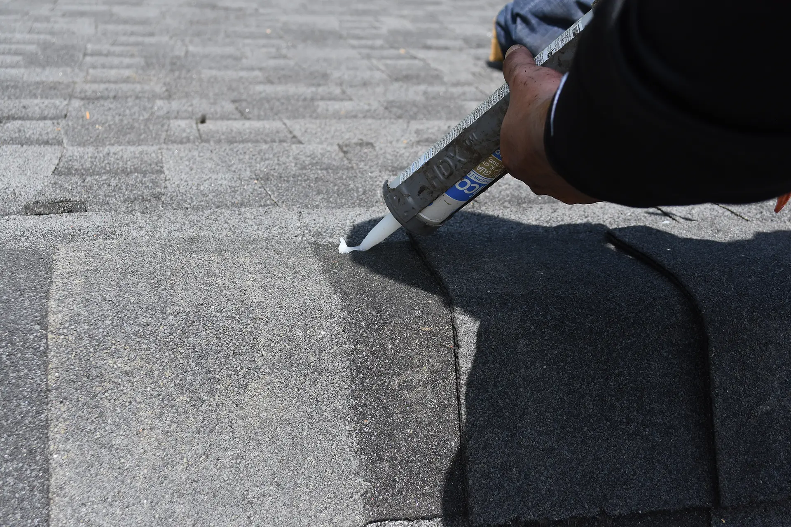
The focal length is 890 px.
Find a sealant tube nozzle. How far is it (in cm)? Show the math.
Position in the image: (373, 234)
Opposite edges: (341, 253), (397, 221)
Apparent size = √((397 - 341)² + (253 - 221)²) = 64 px
Actual size ≈ 5.1 cm
Depth = focal length · actual size / apparent size = 890 · 5.1 / 64 = 70.9 cm
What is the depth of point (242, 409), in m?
0.60
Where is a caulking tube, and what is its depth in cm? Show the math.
Position in the image: (439, 204)
Opposite edges: (338, 251), (504, 166)
Apparent size = √((504 - 338)² + (251 - 166)²) = 186 px
Actual size ≈ 13.7 cm
Depth = focal length · actual size / apparent size = 890 · 13.7 / 186 = 65.6 cm
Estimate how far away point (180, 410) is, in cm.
59.5
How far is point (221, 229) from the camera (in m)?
0.74
